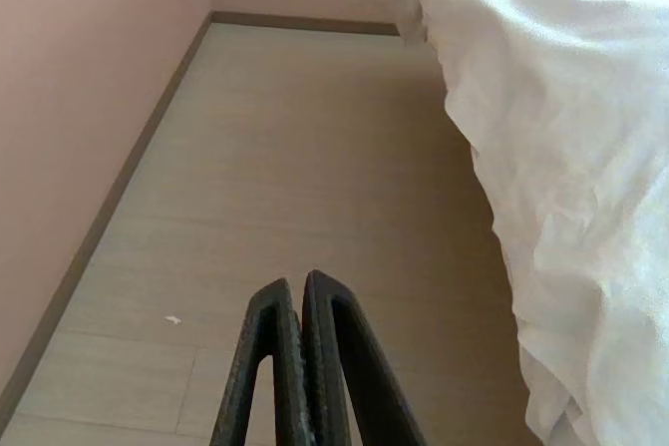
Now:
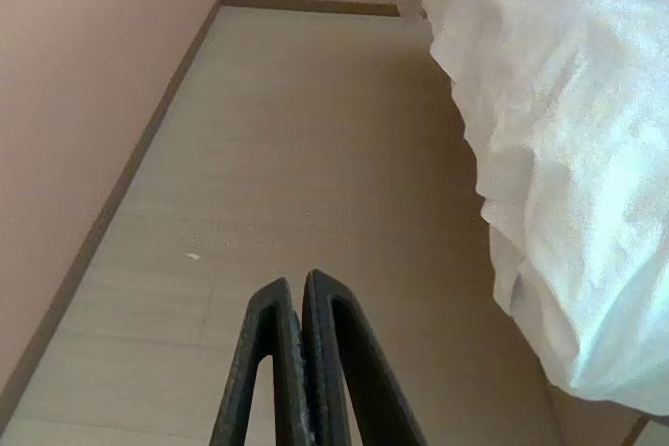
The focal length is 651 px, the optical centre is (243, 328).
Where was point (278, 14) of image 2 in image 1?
[272, 33]
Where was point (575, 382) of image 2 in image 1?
out of view
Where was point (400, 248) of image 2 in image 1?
[404, 310]
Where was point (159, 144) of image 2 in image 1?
[139, 182]
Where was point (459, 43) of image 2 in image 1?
[483, 105]
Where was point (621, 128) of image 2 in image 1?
out of view
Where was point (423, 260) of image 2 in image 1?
[430, 325]
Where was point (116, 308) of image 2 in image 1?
[83, 386]
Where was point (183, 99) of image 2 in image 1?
[168, 130]
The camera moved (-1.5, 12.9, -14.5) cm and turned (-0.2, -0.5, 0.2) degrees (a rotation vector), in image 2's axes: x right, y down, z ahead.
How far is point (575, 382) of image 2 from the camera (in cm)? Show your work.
Same point in image 1: out of view, so can't triangulate
Depth by eye ≈ 58.2 cm
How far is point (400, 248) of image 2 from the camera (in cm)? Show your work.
Same point in image 1: (404, 310)
Lens distortion: small
Without the rotation = (404, 310) rotated by (0.2, 0.5, -0.2) degrees = (410, 307)
Shift in y = 307 − 248 = 59 px
Pixels from centre = 307 − 328 = -21 px
Depth = (focal length × move down − pixels from centre × move ahead) ÷ shift = (651 × 12.9 − (-21) × (-14.5)) ÷ 59 = (8397.9 − 304.5) ÷ 59 = 8093.4 ÷ 59 = 137.2 cm
